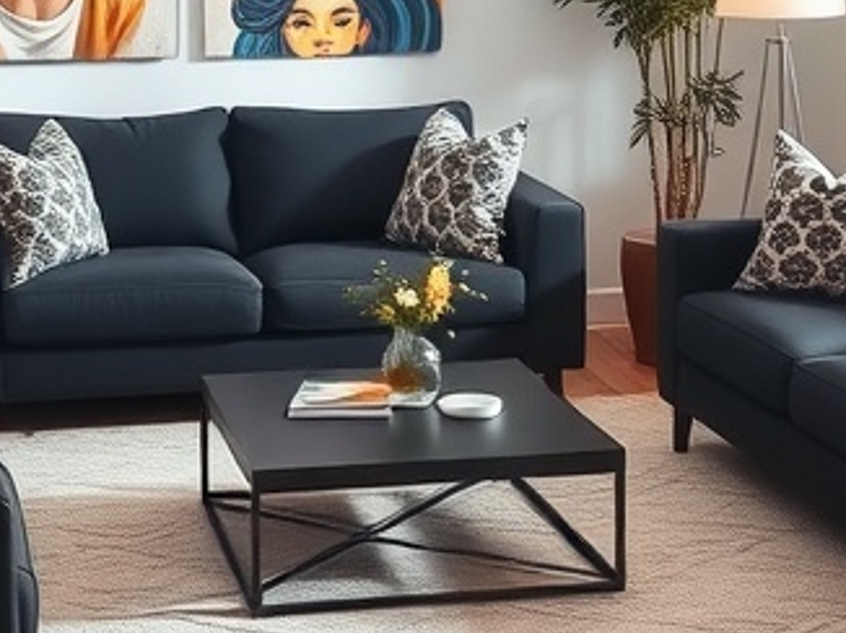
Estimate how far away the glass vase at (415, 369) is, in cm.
446.9
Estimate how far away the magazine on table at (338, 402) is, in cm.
449.2
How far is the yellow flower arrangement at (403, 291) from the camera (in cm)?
443.0
